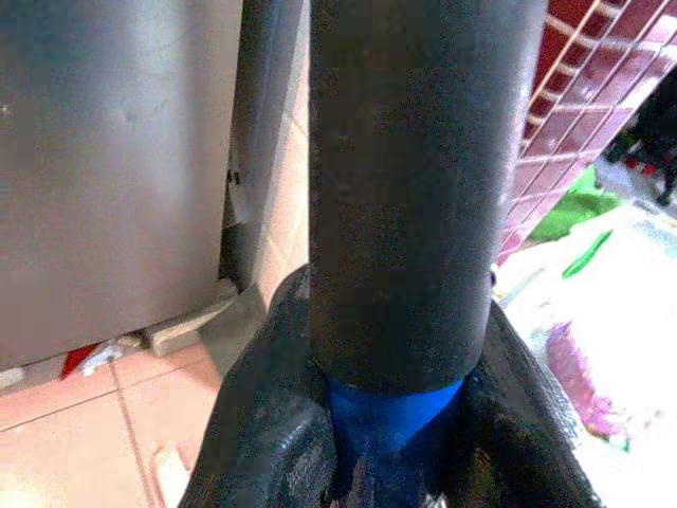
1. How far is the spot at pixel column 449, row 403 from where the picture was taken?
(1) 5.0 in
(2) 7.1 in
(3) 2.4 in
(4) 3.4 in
3
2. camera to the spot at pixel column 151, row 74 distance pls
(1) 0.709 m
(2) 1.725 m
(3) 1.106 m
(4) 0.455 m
4
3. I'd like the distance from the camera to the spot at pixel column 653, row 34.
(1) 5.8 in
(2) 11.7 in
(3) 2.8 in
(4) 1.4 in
2
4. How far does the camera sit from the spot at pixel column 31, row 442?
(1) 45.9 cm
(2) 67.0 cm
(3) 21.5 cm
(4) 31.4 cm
2
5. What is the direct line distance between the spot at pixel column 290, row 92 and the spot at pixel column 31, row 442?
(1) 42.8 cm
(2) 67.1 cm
2
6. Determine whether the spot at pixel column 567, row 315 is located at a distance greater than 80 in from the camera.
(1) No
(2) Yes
1
